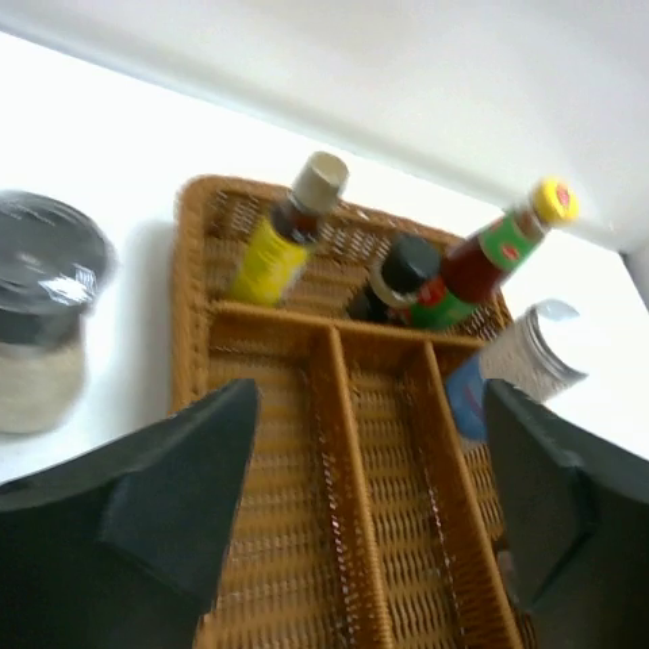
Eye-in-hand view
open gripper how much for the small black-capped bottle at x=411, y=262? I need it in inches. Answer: 1.5 inches.
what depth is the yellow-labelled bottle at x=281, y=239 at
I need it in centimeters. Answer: 32.9 centimeters.
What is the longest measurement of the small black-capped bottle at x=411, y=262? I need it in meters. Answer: 0.076 meters.
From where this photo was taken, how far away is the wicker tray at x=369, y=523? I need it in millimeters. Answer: 306 millimeters.
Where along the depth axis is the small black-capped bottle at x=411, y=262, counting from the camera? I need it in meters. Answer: 0.370 meters.
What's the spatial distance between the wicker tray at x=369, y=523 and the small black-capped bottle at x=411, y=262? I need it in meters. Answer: 0.175 meters.
